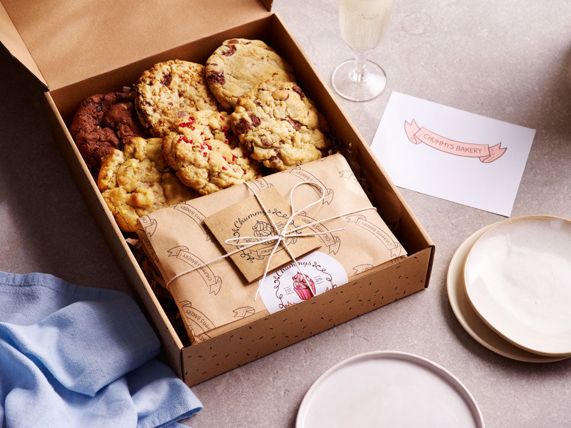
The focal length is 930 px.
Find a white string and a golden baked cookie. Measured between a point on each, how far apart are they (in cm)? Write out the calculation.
White string: pixel (277, 234), depth: about 81.1 cm
Golden baked cookie: pixel (280, 126), depth: about 86.5 cm
Difference in the image plane: about 9.9 cm
Depth difference = 86.5 - 81.1 = 5.4 cm
Straight-line distance = sqrt(difference in the image plane^2 + depth difference^2) = sqrt(9.9^2 + 5.4^2) = 11.3 cm
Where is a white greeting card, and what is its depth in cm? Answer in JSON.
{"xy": [451, 152], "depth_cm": 94.8}
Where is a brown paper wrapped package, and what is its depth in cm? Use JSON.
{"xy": [222, 280], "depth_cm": 79.8}
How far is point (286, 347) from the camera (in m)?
0.85
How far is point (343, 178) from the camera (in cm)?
85.1
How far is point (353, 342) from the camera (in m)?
0.85
